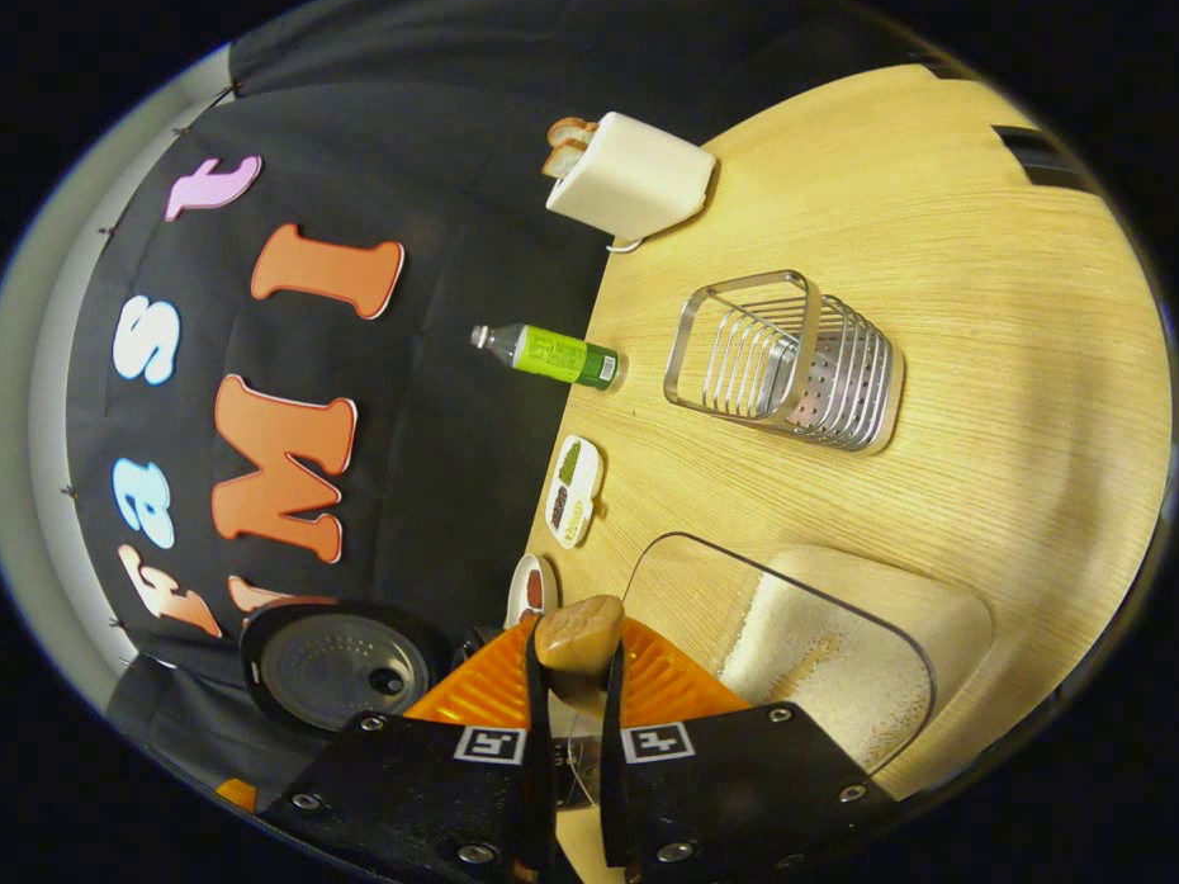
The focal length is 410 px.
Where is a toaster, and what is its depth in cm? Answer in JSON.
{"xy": [631, 178], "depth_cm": 34.7}
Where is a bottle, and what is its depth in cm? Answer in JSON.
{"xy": [550, 354], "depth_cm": 48.6}
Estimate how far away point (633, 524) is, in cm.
43.5
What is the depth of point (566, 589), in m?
0.56
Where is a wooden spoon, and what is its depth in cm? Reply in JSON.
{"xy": [578, 637], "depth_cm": 10.4}
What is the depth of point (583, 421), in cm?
66.7
